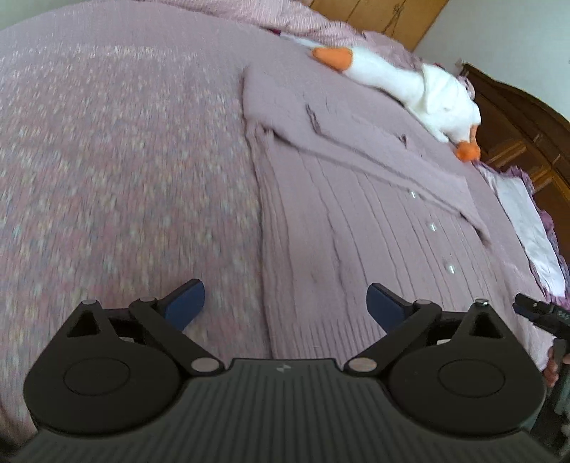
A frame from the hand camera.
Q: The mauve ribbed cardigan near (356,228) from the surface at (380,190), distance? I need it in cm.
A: 9.7 centimetres.
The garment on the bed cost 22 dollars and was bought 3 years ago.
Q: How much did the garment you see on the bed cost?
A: The garment cost 22 dollars.
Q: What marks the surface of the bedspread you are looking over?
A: Small pale spots
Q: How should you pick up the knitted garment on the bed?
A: Pinch a fold and lift gently
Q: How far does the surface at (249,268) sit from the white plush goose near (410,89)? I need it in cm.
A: 98.1 centimetres.
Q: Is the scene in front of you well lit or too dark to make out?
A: Well lit
